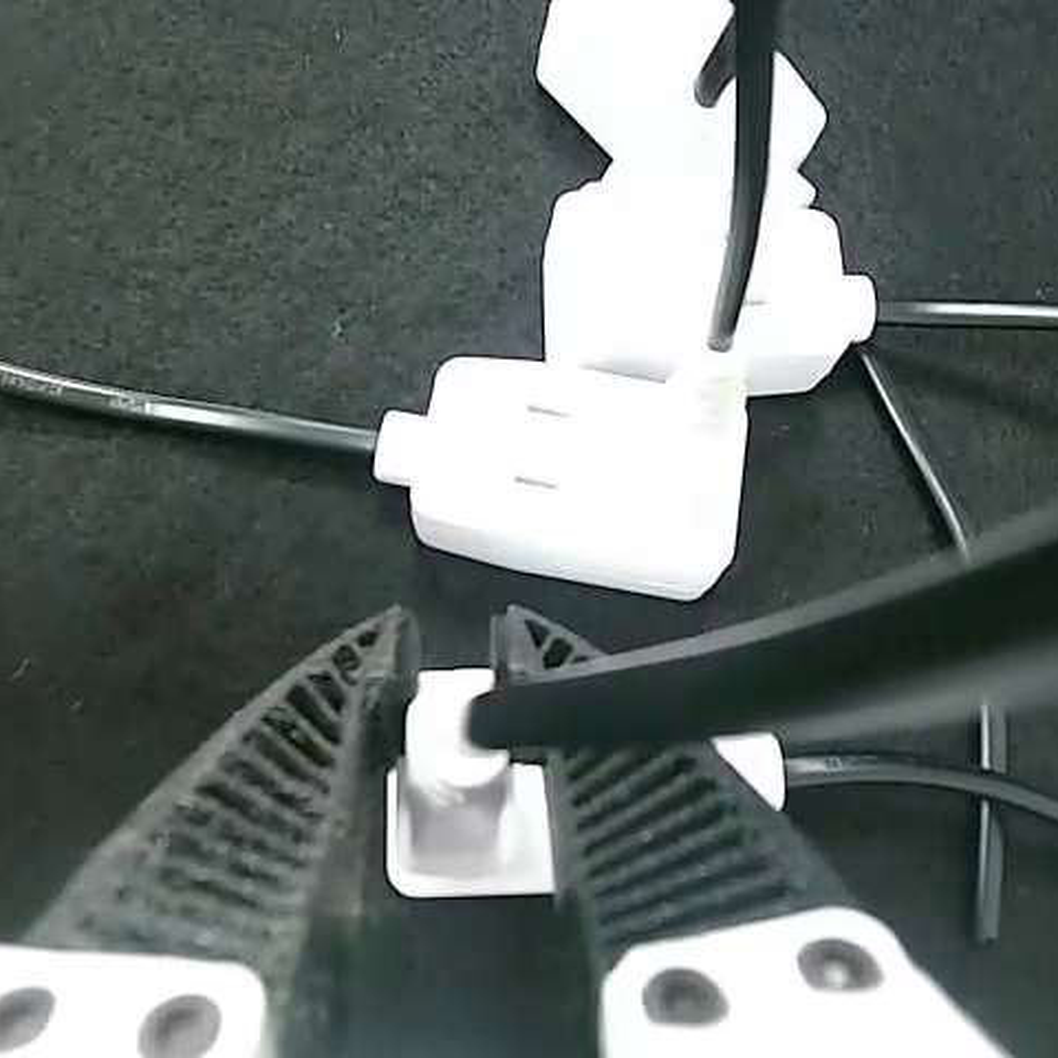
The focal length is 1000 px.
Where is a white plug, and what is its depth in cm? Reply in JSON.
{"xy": [598, 479], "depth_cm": 14.5}
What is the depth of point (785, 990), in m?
0.073
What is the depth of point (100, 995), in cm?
7.2
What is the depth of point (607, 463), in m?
0.145
